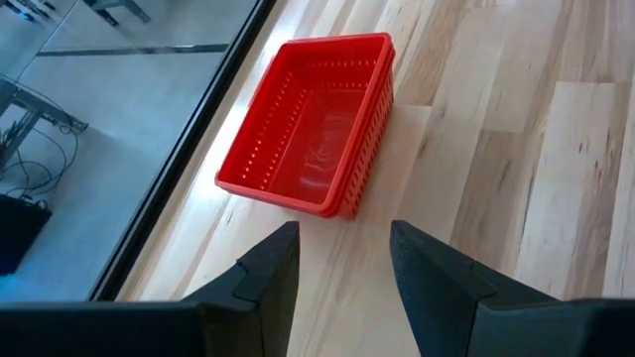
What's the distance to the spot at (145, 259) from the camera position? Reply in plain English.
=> 368mm, roughly.
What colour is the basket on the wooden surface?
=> The basket is red.
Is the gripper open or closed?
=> The gripper is open, with a gap between its fingers.
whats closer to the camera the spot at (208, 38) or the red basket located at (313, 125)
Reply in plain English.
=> Going with the red basket located at (313, 125).
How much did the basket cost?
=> Can't tell from the photo.
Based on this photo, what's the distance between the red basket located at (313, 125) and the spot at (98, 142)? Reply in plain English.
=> 2777mm
